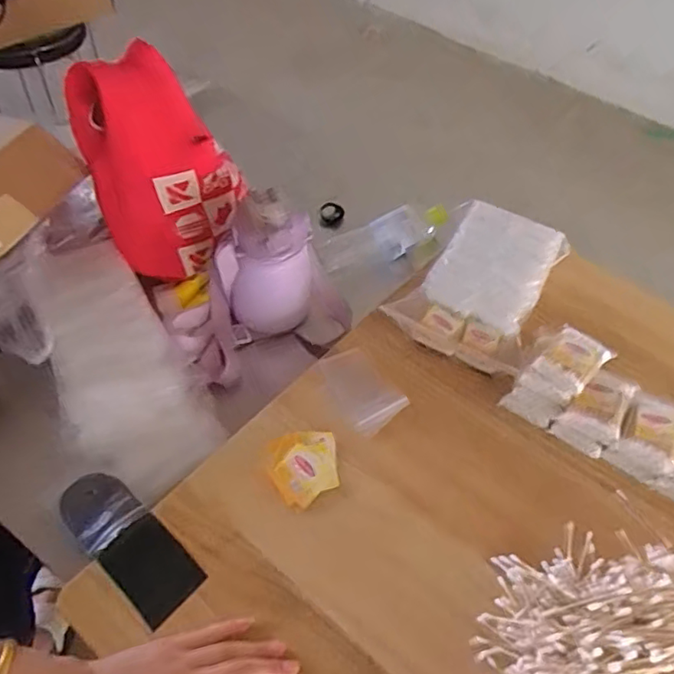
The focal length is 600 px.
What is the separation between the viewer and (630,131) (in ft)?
6.789

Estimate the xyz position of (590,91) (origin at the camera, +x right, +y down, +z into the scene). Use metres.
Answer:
(0.856, -0.830, 2.040)

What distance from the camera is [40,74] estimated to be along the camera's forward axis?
149.8 cm

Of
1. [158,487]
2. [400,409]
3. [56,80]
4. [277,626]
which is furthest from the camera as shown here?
[56,80]

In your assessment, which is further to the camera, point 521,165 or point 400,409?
point 521,165

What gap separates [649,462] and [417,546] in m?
0.253

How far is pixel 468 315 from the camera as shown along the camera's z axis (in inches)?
26.81

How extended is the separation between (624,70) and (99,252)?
1854mm

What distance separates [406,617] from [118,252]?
548 mm

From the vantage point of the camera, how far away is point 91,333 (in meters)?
0.673

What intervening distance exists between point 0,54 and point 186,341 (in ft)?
2.497

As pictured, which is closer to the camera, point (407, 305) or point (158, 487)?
point (158, 487)

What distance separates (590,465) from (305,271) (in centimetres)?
39.6

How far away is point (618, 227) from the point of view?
2.120m

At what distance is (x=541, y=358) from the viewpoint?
65.3 cm

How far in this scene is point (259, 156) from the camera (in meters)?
1.231

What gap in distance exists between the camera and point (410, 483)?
621 mm

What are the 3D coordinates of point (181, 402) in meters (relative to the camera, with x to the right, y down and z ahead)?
(-0.172, 0.073, 0.659)

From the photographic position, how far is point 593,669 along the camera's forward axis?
44.6cm

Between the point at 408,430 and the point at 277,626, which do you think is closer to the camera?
the point at 277,626

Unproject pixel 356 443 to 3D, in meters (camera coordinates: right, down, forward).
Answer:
(0.021, 0.115, 0.639)

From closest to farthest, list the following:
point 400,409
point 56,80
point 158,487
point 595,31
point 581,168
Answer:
point 158,487
point 400,409
point 56,80
point 595,31
point 581,168

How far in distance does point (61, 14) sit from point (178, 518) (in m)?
0.991
